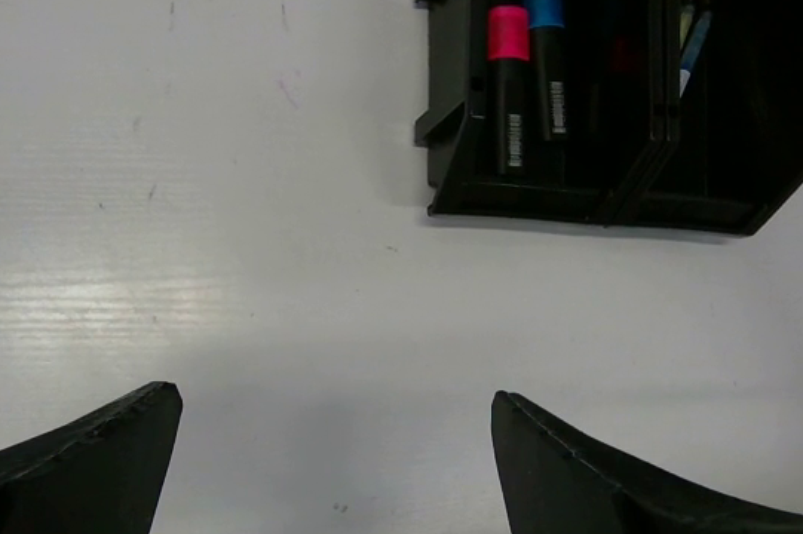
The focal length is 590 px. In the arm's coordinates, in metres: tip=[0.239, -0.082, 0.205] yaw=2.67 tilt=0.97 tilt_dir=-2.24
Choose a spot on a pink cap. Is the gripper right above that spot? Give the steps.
Pink cap: at (508, 22)
Spot straight below the gripper: (250, 383)
Offset right in the image: about 0.154 m
Offset up in the image: about 0.229 m
Image right, in the arm's axes = (cos(yaw), sin(yaw)) = (cos(2.67), sin(2.67)) = (-0.891, 0.454)
Image up, in the arm's axes = (-sin(yaw), cos(yaw)) = (-0.454, -0.891)
Move = offset right * image right + offset up * image up = 0.154 * (-0.891, 0.454) + 0.229 * (-0.454, -0.891) = (-0.241, -0.134) m
New position = tip + move = (0.239, -0.082) + (-0.241, -0.134) = (-0.002, -0.216) m
Length of the move = sqrt((-0.241)^2 + (-0.134)^2) = 0.276 m
Lined up (within 0.02 m)? 0.276 >= 0.02, so no
